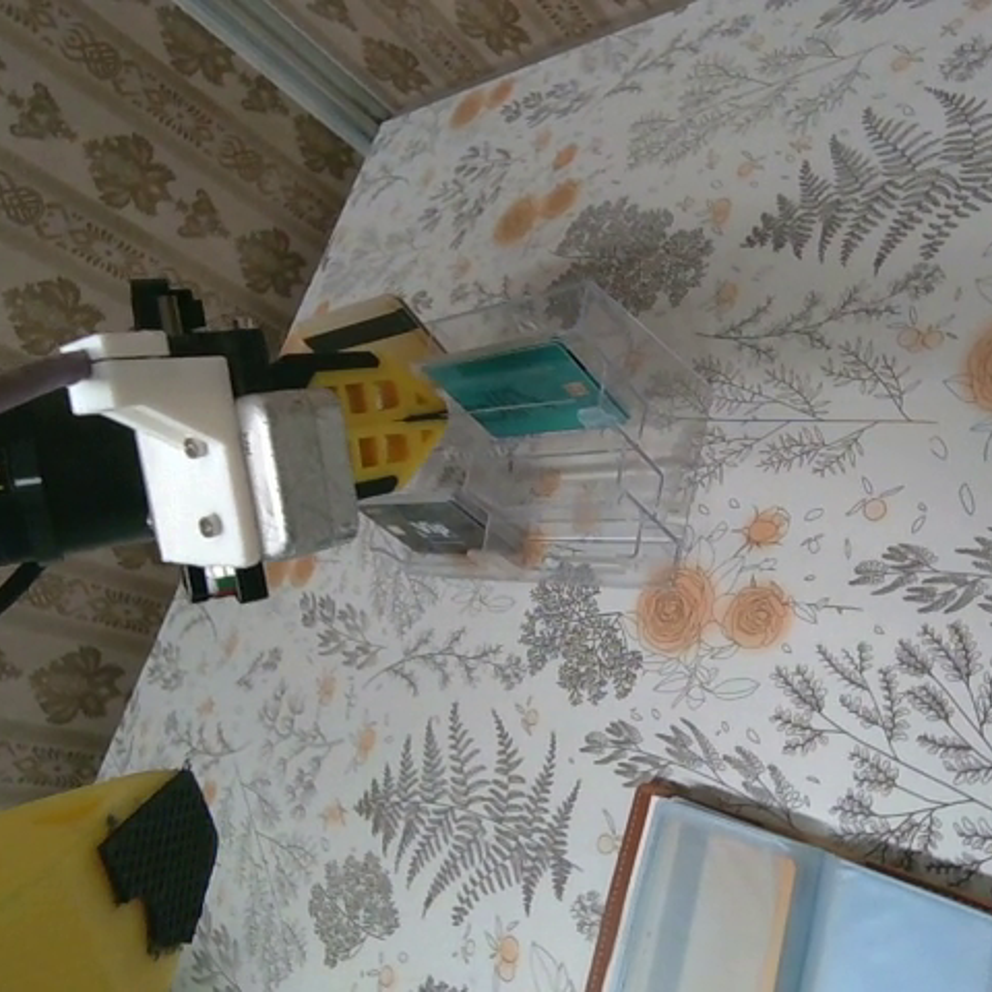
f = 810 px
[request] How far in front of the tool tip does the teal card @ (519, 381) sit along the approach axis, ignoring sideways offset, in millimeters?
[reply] 274 millimeters in the pointing direction.
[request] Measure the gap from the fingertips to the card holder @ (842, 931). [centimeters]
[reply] roughly 21.5 centimeters
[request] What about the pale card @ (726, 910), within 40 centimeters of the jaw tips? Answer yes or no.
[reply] Yes
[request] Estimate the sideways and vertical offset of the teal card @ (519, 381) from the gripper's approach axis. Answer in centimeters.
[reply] You'd move 3.4 centimeters left and 3.3 centimeters down.
